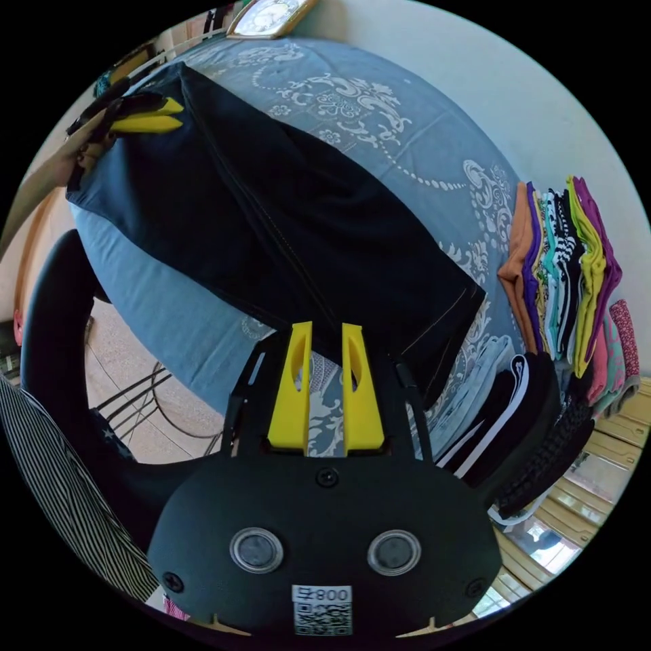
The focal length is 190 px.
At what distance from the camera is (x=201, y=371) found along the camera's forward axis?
0.247m

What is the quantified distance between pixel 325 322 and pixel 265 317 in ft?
0.269

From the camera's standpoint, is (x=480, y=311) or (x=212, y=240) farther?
(x=480, y=311)

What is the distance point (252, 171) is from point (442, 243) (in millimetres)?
352

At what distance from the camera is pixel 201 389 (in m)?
0.249

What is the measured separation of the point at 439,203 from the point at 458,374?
352 mm

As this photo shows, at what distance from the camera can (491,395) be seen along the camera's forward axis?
276mm

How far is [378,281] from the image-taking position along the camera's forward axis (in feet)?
0.904

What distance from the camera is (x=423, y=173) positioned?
11.15 inches

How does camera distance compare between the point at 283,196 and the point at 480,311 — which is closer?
the point at 283,196

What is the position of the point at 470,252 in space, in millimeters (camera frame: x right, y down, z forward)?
(300, -167, 317)

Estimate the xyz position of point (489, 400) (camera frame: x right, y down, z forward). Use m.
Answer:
(0.309, 0.133, 0.273)

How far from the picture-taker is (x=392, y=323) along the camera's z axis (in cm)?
28.4

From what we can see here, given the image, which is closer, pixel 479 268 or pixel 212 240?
pixel 212 240

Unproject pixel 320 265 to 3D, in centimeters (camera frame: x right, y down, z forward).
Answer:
(-1.3, -9.1, 25.5)

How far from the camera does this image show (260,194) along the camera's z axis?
0.224 metres

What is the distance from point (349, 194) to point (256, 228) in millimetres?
153

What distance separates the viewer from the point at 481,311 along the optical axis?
33.4 cm

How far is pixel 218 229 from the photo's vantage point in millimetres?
220

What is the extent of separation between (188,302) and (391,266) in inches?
12.41

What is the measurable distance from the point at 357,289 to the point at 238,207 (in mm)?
215
